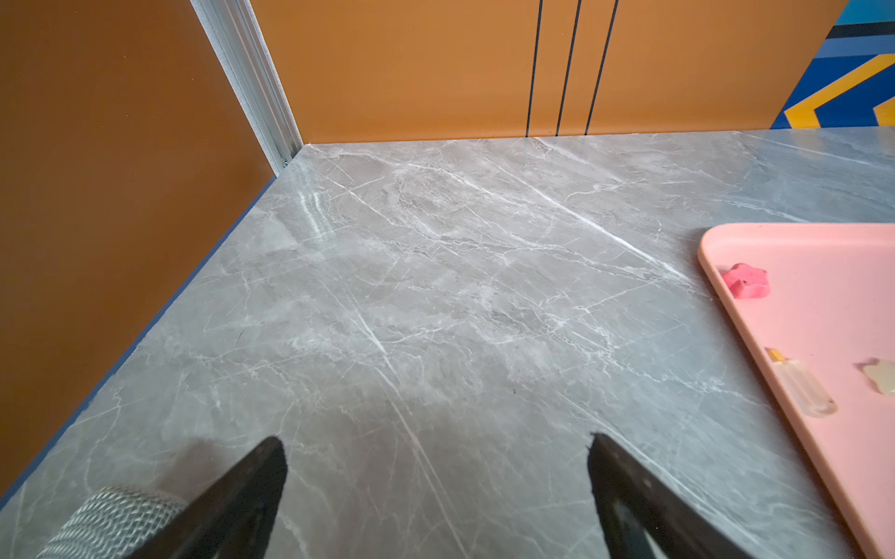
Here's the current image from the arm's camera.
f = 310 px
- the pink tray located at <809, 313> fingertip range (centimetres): 24.3
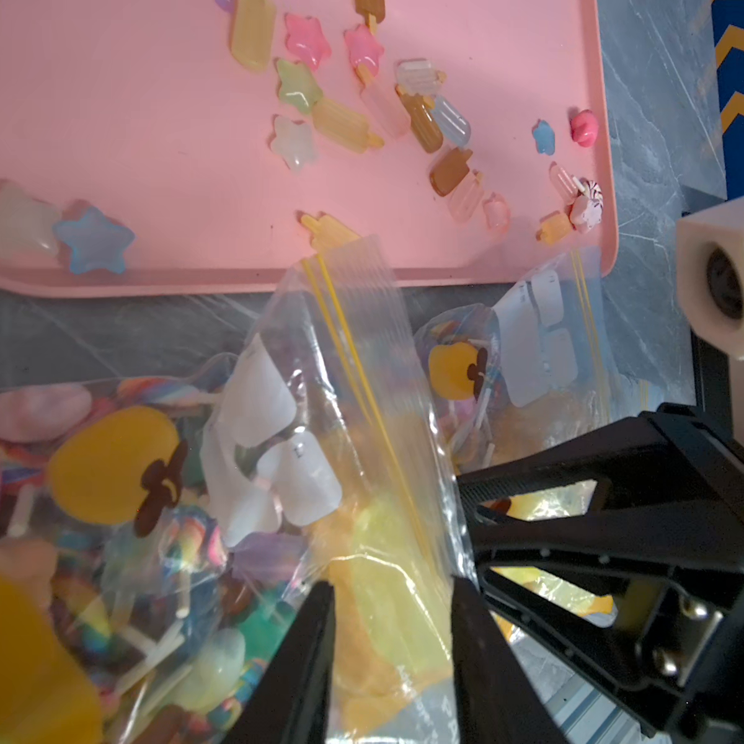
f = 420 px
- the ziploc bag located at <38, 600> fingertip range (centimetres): 8.0
